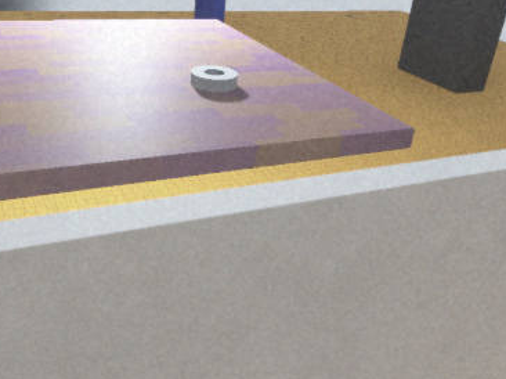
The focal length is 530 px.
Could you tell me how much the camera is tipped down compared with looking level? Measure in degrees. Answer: 29
